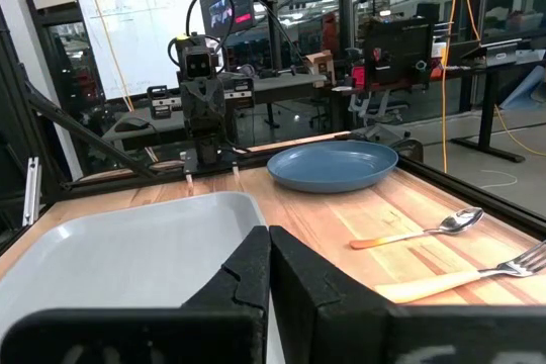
Sweeping your eyes across from the right edge, would the fork at (x=538, y=258) be seen before or after the midpoint?

Before

Coming at the fork at (x=538, y=258) from the side opposite the gripper: is that from the right or left in the image?

Right

